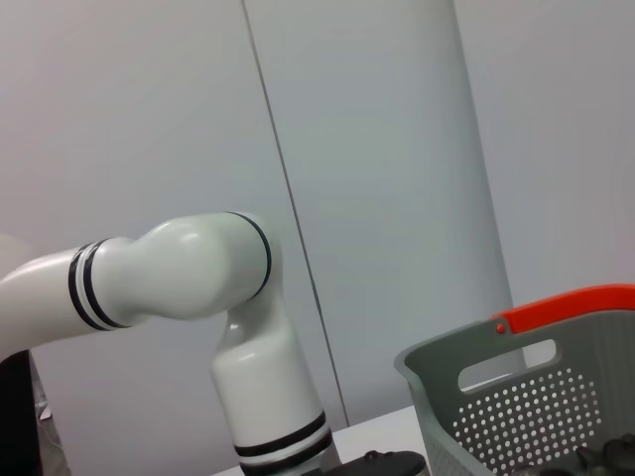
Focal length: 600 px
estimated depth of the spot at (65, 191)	0.770 metres.
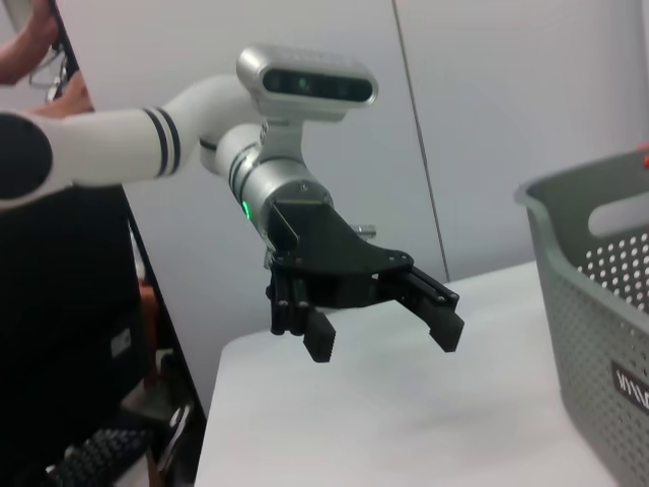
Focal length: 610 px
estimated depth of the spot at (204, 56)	0.736 metres.
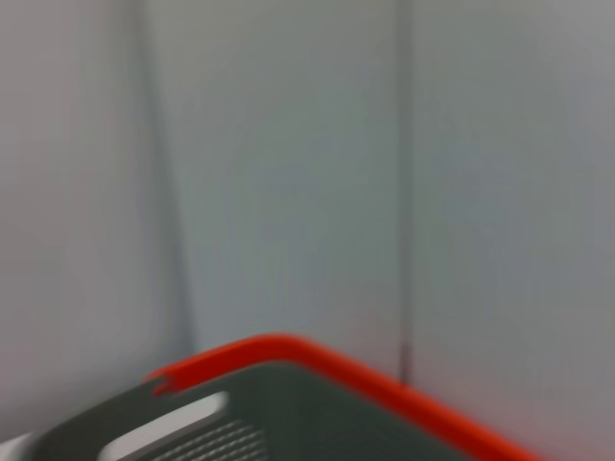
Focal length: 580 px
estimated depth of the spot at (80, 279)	0.726 metres.
